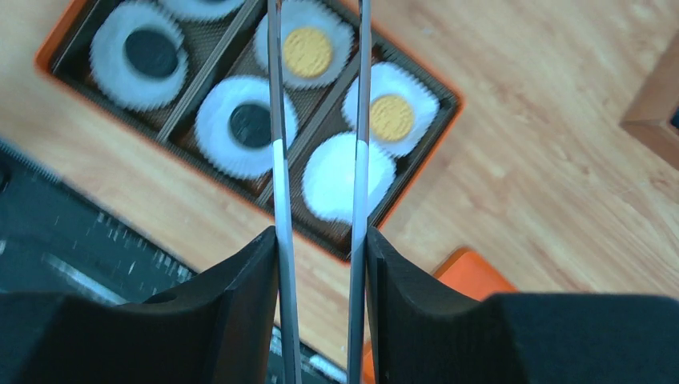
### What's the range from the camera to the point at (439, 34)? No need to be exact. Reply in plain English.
Somewhere near 367 mm.

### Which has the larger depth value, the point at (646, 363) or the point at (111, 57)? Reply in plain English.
That's the point at (111, 57).

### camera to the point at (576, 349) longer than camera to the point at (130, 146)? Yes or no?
no

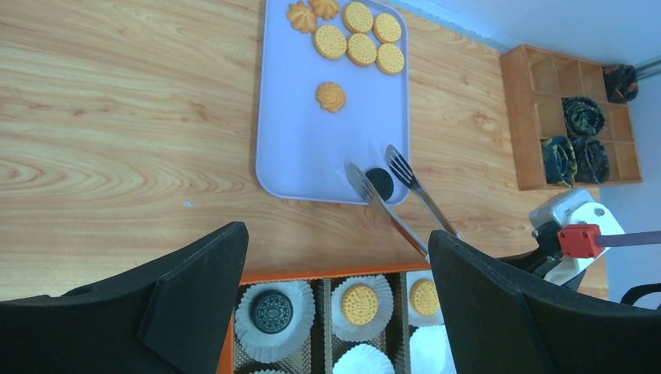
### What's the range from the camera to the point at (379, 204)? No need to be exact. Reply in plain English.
Somewhere near 452 mm.

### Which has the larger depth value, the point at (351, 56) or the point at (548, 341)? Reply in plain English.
That's the point at (351, 56).

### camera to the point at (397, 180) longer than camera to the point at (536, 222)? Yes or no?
yes

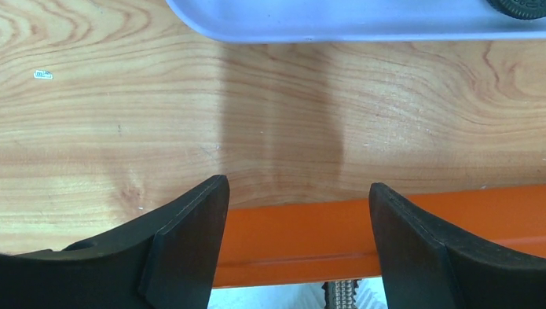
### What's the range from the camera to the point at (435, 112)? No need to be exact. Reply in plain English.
Somewhere near 170 mm.

